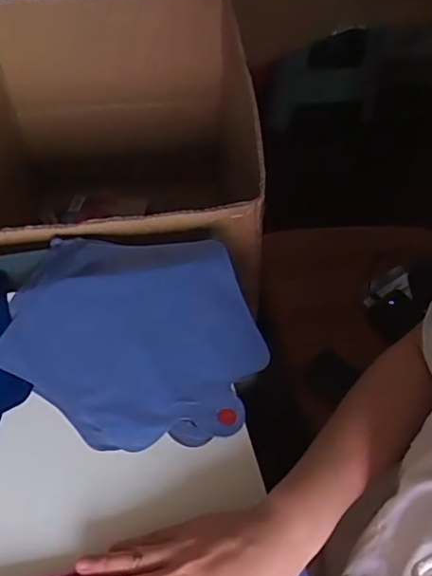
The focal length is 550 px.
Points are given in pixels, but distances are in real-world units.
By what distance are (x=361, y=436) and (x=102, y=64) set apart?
0.808 meters

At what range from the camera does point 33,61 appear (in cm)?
95.5

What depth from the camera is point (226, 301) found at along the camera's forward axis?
0.541 metres

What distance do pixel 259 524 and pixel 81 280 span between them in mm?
299

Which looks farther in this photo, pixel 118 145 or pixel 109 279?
pixel 118 145

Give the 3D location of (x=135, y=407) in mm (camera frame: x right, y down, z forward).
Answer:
(-69, 102, 464)

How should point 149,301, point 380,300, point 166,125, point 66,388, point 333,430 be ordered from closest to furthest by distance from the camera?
point 333,430
point 66,388
point 149,301
point 380,300
point 166,125

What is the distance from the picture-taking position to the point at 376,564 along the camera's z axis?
362mm

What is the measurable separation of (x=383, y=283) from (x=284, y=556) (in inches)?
30.47

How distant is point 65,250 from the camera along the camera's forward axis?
588mm

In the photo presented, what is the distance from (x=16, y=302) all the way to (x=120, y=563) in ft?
0.884

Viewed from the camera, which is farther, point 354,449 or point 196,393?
point 196,393

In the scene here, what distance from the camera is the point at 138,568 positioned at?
0.360m

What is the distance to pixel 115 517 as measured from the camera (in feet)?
1.344

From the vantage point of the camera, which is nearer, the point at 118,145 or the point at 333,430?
the point at 333,430

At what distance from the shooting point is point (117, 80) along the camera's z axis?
1.013m

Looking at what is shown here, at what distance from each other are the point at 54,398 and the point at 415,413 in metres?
0.293

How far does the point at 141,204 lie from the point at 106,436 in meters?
0.788

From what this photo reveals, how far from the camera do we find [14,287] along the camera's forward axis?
55.0cm

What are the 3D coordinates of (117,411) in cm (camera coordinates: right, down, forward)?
(-8.3, 10.4, 45.9)

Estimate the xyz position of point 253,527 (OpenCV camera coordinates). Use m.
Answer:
(0.025, 0.160, 0.356)

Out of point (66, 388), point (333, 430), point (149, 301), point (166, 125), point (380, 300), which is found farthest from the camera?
point (166, 125)

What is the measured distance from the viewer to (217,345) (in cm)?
50.8
